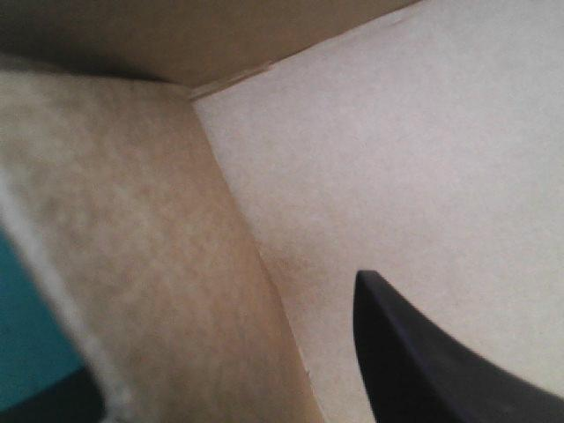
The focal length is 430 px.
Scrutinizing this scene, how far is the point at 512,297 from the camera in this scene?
0.16 metres

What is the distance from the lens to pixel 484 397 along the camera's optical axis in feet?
0.21

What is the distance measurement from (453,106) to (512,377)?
3.87 inches

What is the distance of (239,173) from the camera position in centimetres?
13.9

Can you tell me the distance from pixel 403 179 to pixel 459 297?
49mm

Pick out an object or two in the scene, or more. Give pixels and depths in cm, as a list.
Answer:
- tray floor (424,132): 14.9 cm

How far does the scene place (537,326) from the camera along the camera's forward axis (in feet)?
0.52

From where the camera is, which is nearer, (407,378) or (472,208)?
(407,378)

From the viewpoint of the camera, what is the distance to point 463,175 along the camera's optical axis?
0.15 metres

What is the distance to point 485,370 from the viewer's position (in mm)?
72

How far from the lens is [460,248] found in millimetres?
157

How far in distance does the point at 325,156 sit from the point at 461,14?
0.06 meters

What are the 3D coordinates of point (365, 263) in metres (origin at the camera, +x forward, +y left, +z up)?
(0.156, -0.031, -0.026)

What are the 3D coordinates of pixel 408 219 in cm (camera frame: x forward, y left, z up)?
(15.5, -4.6, -1.1)

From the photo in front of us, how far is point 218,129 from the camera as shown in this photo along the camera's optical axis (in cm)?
13.6

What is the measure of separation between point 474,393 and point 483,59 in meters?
0.11
